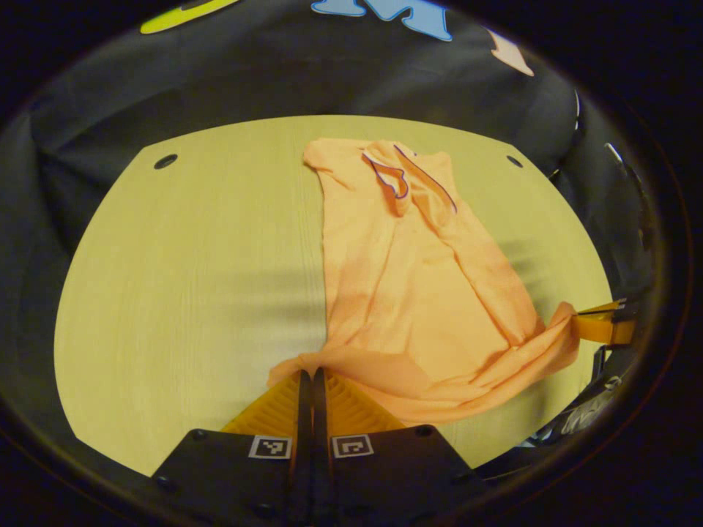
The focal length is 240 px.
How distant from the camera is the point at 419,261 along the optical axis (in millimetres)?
247

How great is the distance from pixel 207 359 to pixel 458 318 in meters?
0.255

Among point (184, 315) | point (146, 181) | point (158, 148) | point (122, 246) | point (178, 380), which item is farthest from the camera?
point (158, 148)

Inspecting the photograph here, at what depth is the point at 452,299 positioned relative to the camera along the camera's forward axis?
23.2cm

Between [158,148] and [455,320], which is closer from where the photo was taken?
[455,320]

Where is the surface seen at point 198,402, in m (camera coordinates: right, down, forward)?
(-0.137, 0.154, 0.147)

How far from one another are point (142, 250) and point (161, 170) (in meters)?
0.252

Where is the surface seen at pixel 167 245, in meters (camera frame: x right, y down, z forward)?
(-0.243, -0.029, 0.237)

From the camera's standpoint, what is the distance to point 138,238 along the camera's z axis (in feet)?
0.783

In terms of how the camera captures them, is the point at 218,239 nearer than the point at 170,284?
No

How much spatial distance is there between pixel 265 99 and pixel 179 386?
66.6cm

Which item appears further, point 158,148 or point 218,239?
point 158,148

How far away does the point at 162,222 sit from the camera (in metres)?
0.258

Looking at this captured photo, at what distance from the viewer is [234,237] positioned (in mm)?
253

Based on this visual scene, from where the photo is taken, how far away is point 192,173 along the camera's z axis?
32.0 cm

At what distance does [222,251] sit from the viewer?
24.1 centimetres

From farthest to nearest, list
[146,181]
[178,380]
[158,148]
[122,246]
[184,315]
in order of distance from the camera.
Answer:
[158,148], [146,181], [122,246], [184,315], [178,380]

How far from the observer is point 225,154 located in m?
0.354

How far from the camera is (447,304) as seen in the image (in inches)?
8.98

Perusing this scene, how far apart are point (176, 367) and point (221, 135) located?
1.779 feet

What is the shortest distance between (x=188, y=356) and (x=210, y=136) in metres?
0.541

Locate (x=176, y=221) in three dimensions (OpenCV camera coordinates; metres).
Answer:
(-0.248, -0.072, 0.260)

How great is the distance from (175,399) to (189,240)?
0.223 metres
